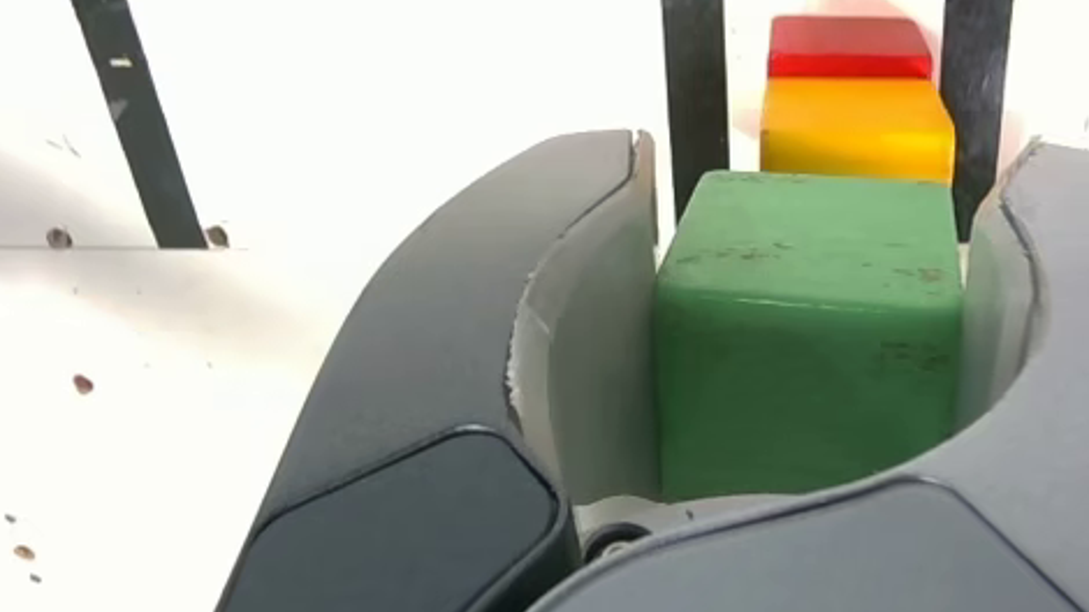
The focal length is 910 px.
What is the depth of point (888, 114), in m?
0.199
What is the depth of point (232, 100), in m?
0.295
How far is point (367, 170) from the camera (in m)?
0.299
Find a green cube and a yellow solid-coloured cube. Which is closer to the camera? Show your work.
Green cube: at (809, 399), depth ≈ 11.6 cm
Yellow solid-coloured cube: at (826, 126), depth ≈ 19.3 cm
Depths: 11.6 < 19.3
Closer: green cube
